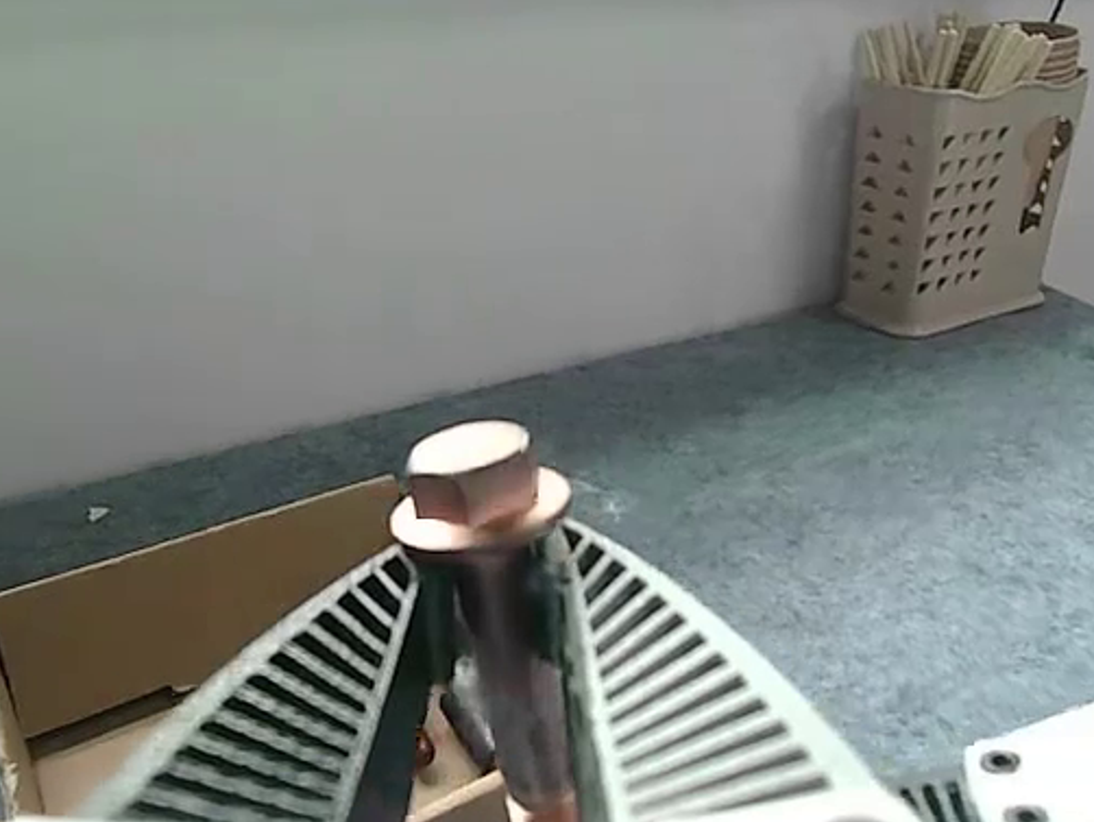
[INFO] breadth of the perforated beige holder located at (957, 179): 12.5 cm
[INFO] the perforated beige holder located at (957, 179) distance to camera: 56.8 cm
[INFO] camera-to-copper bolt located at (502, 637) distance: 11.3 cm
